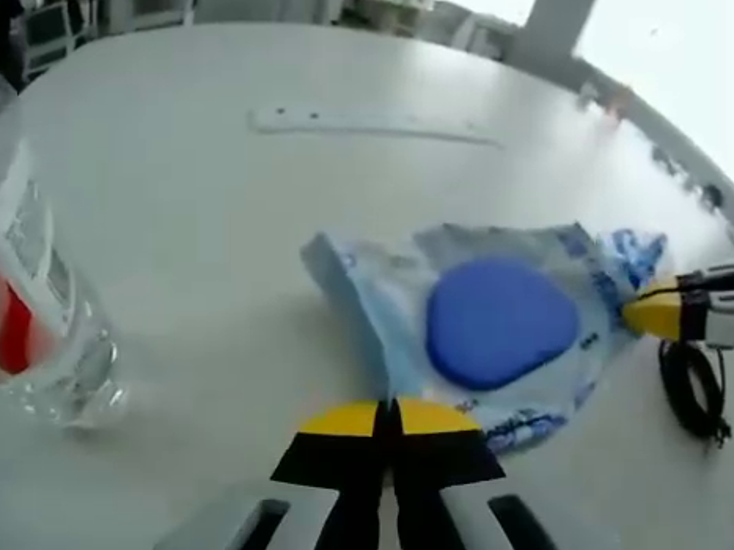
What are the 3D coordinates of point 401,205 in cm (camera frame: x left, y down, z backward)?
(-2.5, -5.1, -24.0)

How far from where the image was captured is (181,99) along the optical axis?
0.286 metres

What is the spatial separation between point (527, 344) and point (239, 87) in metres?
0.383

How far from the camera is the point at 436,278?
17.9 cm

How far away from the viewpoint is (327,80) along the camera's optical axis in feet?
1.244

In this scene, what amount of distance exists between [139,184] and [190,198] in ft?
0.166

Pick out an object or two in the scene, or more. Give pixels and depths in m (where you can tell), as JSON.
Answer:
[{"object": "clear plastic bag", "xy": [533, 249]}, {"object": "black cable", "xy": [690, 382]}, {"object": "white strip", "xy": [376, 126], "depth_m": 0.316}, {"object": "white table", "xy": [234, 201], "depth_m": 0.205}]

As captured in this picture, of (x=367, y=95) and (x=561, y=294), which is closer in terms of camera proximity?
(x=561, y=294)

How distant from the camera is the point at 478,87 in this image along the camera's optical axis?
53.9 cm

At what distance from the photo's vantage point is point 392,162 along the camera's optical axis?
27.5 cm

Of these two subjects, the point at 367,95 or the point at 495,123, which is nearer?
the point at 367,95

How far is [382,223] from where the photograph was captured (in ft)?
0.726

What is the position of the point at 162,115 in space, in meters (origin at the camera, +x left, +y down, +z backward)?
(0.206, -0.155, -0.259)

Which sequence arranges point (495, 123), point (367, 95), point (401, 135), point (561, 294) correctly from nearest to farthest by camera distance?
point (561, 294) < point (401, 135) < point (367, 95) < point (495, 123)

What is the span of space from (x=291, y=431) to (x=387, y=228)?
0.462 ft

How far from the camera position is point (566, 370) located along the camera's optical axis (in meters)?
0.161

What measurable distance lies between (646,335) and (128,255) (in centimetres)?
39.1

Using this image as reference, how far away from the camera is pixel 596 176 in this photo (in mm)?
406
